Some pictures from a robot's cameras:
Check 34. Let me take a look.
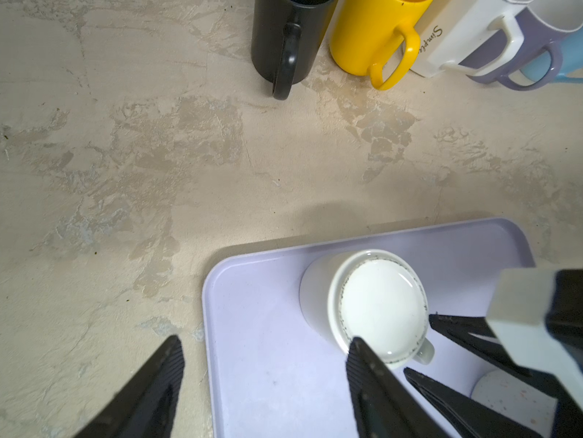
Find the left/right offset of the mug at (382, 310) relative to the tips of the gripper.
8.7 centimeters right

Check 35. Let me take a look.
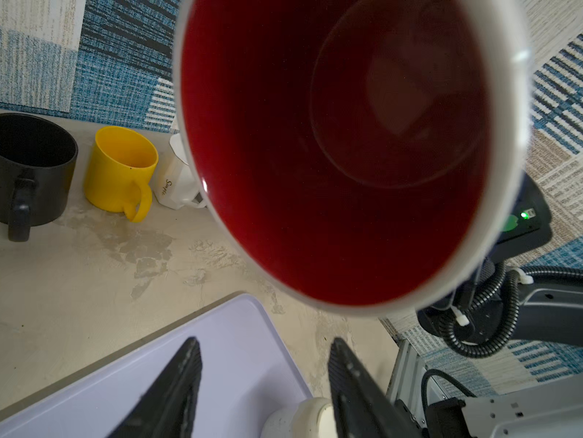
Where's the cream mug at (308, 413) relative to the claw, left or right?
right

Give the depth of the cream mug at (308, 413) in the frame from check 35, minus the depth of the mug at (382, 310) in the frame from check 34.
9.5 centimeters

